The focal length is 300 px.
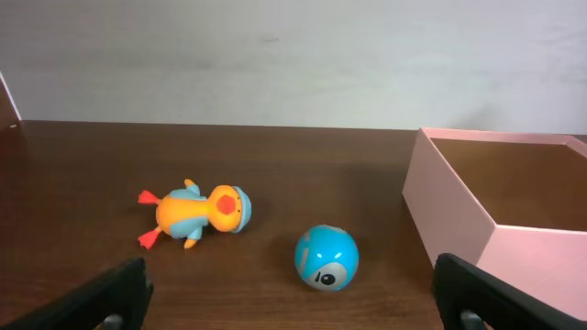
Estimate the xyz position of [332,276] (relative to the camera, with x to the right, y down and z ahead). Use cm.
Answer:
(3.2, 9.5, 25.6)

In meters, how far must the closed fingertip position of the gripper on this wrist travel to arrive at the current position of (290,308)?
0.196

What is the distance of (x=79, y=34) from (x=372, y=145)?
1.879 feet

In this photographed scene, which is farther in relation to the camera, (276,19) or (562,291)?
(276,19)

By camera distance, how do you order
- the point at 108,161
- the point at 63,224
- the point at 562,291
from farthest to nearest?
the point at 108,161, the point at 63,224, the point at 562,291

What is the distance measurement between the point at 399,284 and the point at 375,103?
398mm

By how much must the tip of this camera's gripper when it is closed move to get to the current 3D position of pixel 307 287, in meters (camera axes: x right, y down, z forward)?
(0.013, 0.084, 0.191)

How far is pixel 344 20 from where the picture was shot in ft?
1.717

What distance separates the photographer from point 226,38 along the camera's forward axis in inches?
21.19

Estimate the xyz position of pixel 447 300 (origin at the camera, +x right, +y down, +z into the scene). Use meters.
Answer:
(0.045, 0.040, 0.088)

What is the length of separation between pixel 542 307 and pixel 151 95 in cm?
64.9

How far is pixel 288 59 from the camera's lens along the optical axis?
21.92 inches

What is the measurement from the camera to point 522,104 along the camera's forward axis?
605 mm

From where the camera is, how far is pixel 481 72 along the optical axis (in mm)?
571

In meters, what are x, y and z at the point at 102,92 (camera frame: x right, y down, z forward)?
(-0.383, -0.146, 0.586)

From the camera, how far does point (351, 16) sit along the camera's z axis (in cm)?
52.0

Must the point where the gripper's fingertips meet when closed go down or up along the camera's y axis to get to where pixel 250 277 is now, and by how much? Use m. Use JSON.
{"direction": "down", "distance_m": 0.077}

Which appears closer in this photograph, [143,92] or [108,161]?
[108,161]

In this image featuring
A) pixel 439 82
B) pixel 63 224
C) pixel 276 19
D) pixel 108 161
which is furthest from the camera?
pixel 439 82

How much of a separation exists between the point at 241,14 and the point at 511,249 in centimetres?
51.1

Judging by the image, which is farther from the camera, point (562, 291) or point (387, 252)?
point (387, 252)

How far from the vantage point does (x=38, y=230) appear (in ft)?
1.115

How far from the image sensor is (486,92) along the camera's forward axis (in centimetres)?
59.2

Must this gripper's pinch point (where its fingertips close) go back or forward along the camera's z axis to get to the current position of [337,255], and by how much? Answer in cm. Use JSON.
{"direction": "forward", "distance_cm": 16.1}

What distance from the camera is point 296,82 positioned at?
57.9 centimetres

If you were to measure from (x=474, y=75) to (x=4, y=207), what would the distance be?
0.779 m

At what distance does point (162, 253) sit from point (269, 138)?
307 mm
